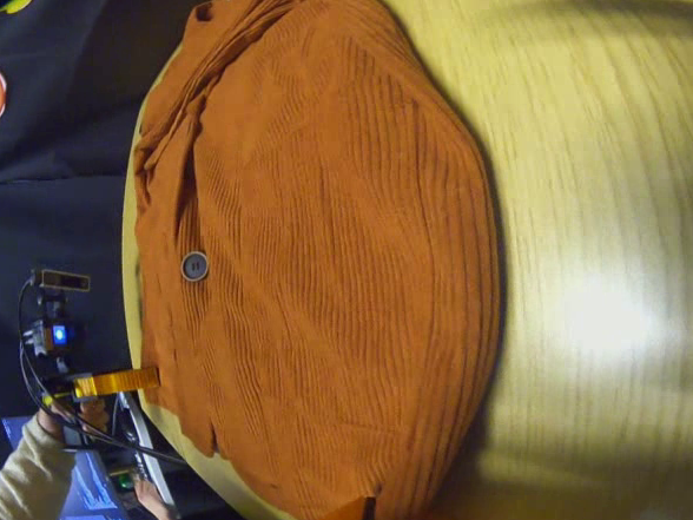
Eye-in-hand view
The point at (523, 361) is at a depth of 3.6 in.
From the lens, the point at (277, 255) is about 6.9 in away.
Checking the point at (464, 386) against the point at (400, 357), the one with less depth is the point at (464, 386).
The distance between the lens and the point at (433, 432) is 3.8 in.
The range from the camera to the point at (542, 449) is 3.3 in.
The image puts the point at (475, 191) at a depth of 3.9 in.
